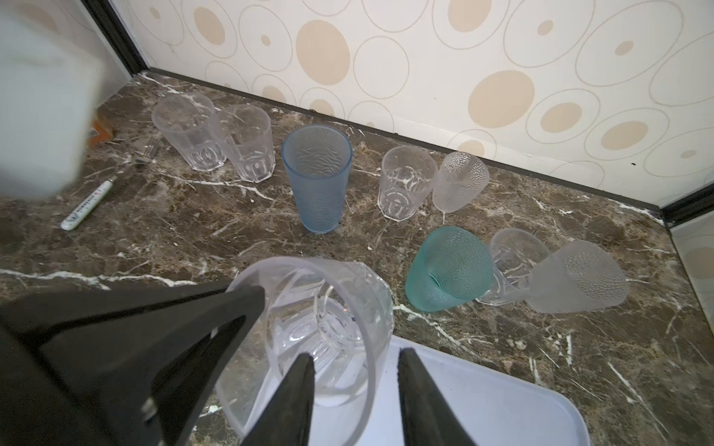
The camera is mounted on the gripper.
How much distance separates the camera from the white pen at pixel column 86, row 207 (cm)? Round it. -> 37
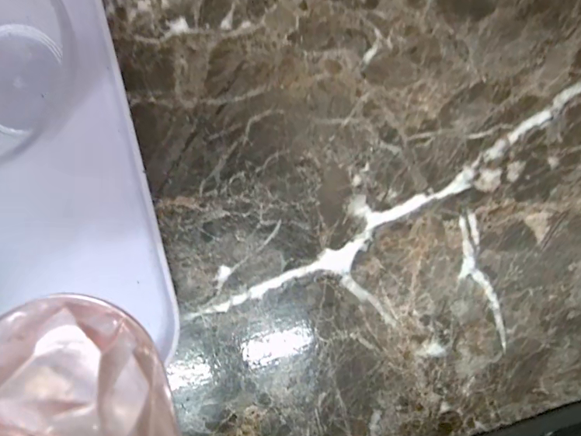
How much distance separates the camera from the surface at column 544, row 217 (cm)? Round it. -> 29
